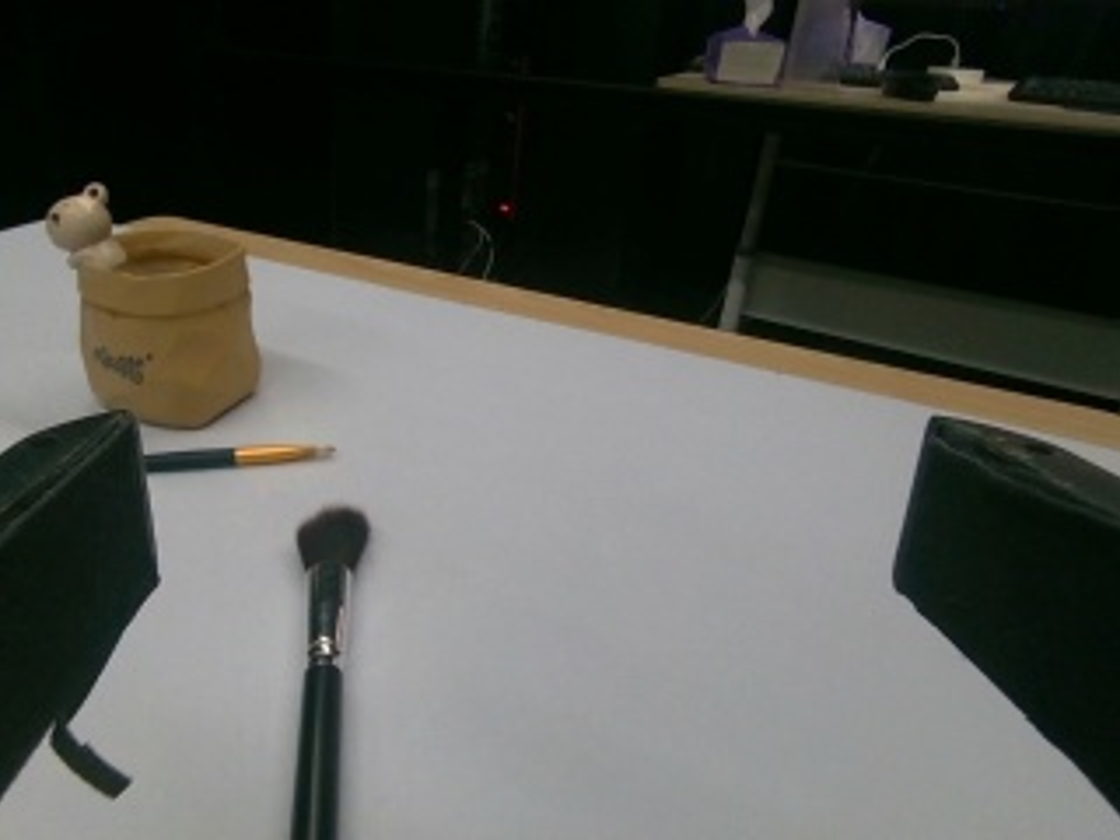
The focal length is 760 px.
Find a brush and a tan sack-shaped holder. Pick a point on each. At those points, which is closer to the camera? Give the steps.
Brush: pixel (334, 533), depth ≈ 27.2 cm
Tan sack-shaped holder: pixel (169, 355), depth ≈ 34.0 cm
Depths: 27.2 < 34.0
Answer: brush
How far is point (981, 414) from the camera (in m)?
0.42
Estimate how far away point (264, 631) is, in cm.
25.1
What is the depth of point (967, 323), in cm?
146.6
